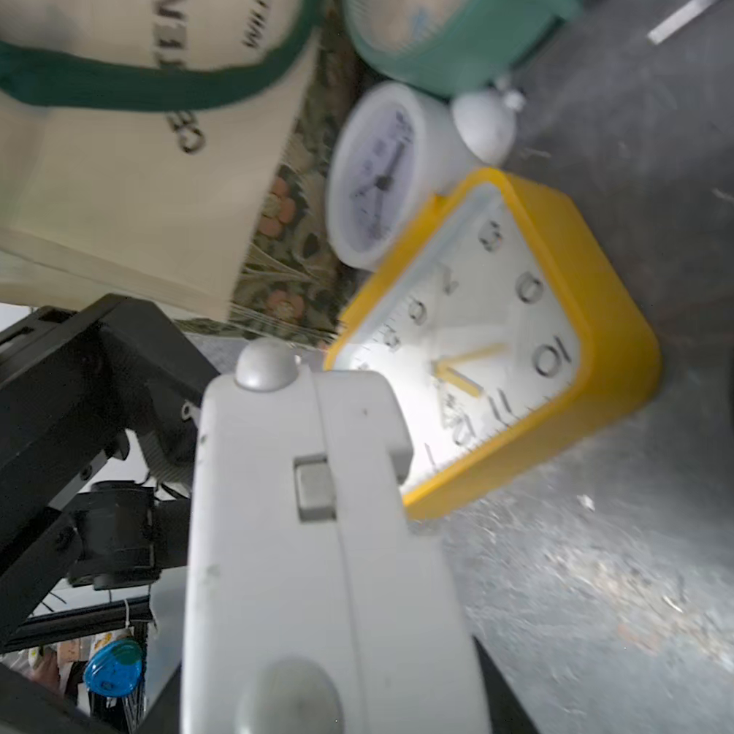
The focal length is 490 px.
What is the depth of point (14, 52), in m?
0.172
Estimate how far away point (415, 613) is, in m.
0.068
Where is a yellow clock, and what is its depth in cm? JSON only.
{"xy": [502, 331], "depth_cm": 19.4}
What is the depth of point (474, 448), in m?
0.204
